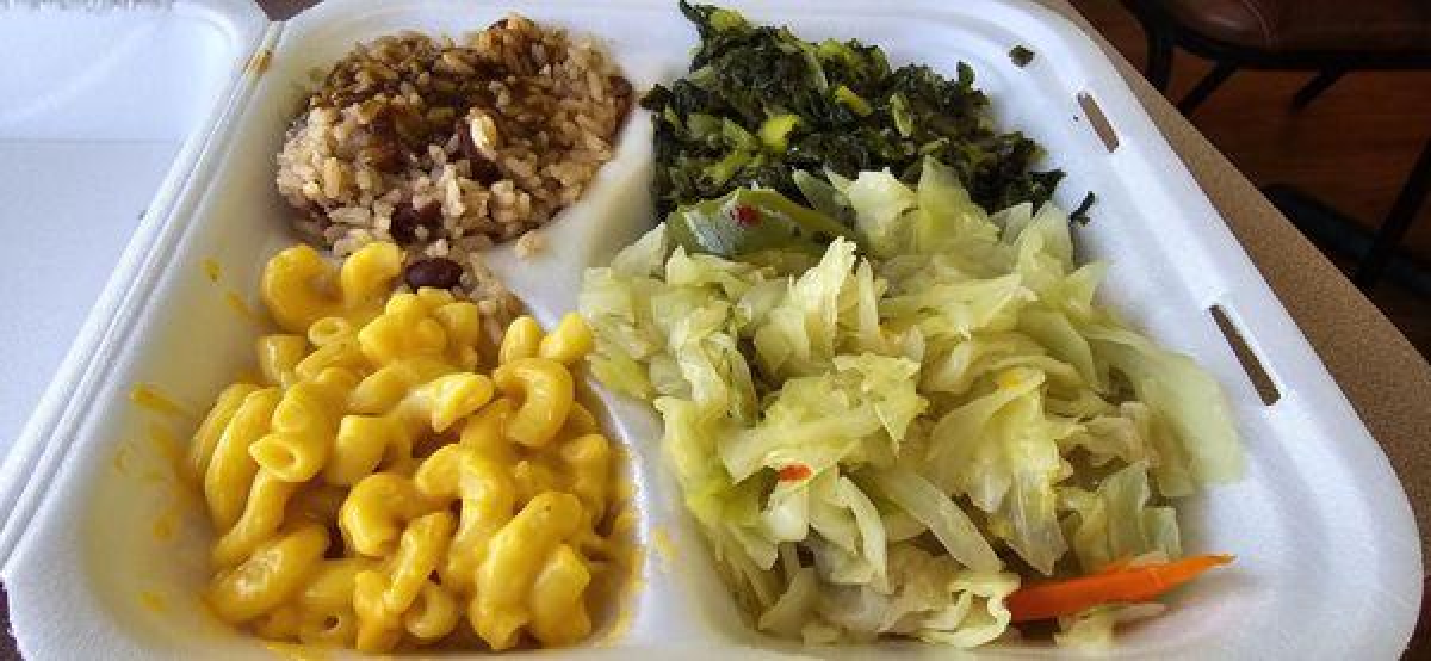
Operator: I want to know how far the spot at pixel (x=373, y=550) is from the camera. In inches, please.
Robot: 11 inches
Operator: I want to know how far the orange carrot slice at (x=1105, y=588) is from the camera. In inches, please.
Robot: 11 inches
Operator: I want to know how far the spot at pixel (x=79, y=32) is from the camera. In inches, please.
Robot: 16 inches
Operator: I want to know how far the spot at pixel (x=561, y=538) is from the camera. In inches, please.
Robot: 11 inches
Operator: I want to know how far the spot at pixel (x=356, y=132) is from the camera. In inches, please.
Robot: 13 inches
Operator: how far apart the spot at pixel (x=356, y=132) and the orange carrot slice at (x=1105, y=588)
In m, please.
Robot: 0.20 metres
